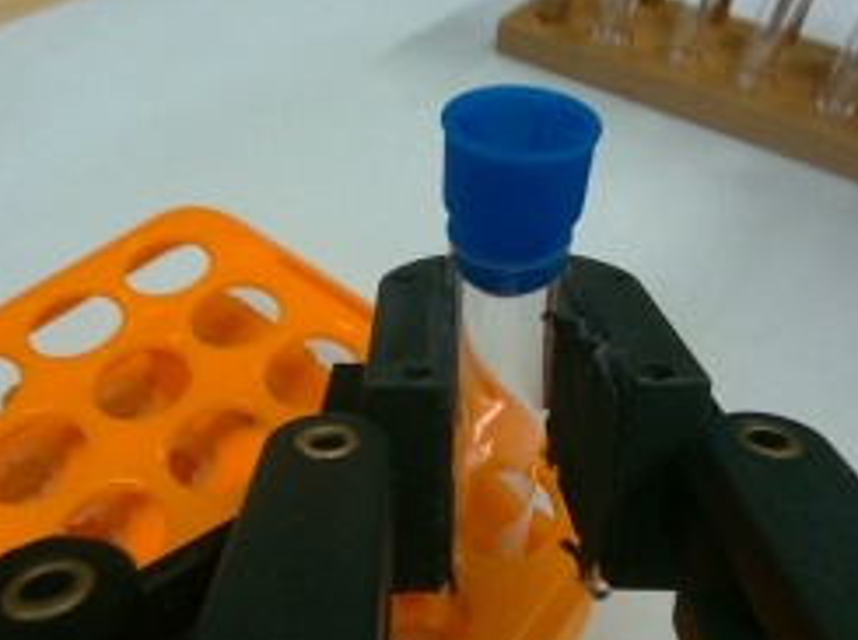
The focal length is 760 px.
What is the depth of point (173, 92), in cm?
30.3
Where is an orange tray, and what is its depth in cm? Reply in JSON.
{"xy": [78, 421], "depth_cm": 13.6}
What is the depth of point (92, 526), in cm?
12.5
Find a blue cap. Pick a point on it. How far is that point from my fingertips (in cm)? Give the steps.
Where the fingertips would meet: pixel (495, 349), depth ≈ 11.4 cm
Blue cap: pixel (520, 131), depth ≈ 8.0 cm
Ahead = object depth - fingertip depth = 8.0 - 11.4 = -3.4 cm
Right of the fingertips ≈ 0.0 cm
Down from the fingertips ≈ -2.5 cm
Distance = √(ahead² + right² + down²) = √((-3.4)² + 0.0² + (-2.5)²) = 4.2 cm
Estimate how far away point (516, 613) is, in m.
0.114
